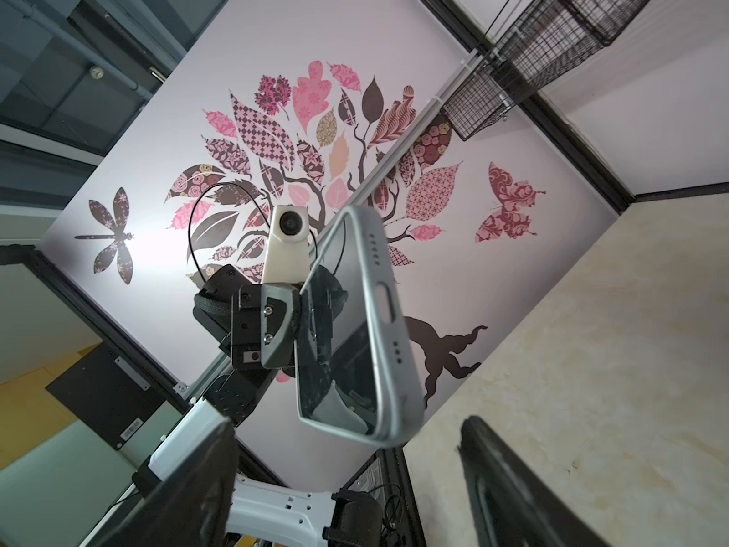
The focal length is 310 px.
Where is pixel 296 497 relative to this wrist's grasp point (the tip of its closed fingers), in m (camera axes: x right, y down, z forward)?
(-0.098, 0.261, 0.363)

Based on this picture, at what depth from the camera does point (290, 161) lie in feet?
2.295

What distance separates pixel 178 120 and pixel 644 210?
3.295 ft

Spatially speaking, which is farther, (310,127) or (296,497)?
(310,127)

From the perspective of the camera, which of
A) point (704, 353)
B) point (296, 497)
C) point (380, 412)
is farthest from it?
point (296, 497)

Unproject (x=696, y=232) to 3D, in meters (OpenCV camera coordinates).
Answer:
(0.516, -0.060, 0.502)

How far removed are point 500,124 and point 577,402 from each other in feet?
1.827

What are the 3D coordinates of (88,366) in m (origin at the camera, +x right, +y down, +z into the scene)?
(-0.703, 0.221, 0.748)

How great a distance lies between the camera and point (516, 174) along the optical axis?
0.732 m

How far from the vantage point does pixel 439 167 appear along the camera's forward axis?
0.721m

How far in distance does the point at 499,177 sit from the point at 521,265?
204mm

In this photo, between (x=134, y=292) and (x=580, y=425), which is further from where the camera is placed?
(x=134, y=292)

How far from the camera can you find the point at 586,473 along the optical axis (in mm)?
392

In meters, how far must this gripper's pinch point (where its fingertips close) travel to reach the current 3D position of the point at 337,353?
0.030

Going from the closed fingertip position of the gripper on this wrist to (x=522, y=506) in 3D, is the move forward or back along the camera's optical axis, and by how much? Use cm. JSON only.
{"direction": "back", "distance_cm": 2.9}

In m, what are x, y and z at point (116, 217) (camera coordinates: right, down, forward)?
(-0.587, -0.124, 0.689)

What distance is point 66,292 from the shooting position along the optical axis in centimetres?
67.6

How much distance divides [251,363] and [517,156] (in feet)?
2.387

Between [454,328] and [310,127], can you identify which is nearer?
[310,127]

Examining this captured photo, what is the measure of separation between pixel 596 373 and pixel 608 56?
1.596ft

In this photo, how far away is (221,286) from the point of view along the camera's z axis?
1.082 feet

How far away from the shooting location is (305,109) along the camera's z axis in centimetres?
68.9

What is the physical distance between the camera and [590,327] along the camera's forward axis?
1.759 feet

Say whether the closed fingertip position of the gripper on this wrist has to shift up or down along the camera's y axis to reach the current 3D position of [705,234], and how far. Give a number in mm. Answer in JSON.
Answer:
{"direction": "up", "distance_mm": 103}

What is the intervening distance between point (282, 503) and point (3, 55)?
2.539 metres

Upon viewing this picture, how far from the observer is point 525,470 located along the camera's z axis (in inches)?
2.90

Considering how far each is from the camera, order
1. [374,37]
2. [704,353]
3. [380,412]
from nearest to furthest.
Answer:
[380,412] < [704,353] < [374,37]
